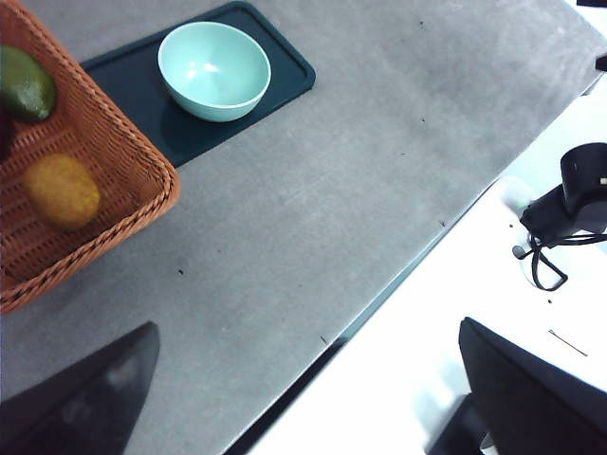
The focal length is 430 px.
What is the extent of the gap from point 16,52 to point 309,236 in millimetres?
337

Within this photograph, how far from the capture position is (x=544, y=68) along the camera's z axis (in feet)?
2.421

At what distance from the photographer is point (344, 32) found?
63.8 centimetres

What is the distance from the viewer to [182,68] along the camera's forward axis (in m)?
0.505

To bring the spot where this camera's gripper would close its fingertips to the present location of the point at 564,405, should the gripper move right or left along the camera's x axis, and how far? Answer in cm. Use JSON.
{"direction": "right", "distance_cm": 4.5}

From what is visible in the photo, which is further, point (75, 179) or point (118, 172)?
point (118, 172)

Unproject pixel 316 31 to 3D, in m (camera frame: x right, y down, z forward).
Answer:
(0.008, -0.284, 0.624)

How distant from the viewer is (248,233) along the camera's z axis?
463 mm

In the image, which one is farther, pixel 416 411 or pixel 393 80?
pixel 393 80

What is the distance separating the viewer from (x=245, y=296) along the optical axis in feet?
1.423

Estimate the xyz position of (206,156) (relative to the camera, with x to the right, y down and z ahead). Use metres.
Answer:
(-0.119, -0.081, 0.490)

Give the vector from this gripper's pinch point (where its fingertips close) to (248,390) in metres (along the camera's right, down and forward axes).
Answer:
(-0.058, 0.120, 0.274)

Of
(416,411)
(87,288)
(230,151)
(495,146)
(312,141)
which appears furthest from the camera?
(495,146)

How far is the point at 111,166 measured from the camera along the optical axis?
1.424 feet

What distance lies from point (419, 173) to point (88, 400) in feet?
1.712

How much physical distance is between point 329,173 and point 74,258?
292 mm

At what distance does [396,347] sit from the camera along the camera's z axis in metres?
0.451

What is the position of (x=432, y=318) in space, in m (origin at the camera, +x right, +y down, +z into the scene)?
(0.135, 0.101, 0.476)

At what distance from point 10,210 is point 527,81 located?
739 millimetres

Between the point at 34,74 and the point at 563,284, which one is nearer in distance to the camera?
the point at 34,74

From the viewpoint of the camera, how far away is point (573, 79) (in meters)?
0.749

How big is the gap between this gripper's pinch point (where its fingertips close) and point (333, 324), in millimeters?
331

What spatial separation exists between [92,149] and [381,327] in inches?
13.80

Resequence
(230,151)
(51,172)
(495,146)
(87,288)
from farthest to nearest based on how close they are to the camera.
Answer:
1. (495,146)
2. (230,151)
3. (87,288)
4. (51,172)

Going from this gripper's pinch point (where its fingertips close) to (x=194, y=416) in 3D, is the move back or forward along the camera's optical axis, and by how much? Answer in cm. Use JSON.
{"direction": "forward", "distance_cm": 25.4}

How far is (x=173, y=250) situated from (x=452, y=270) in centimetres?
31.7

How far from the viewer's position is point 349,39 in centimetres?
63.6
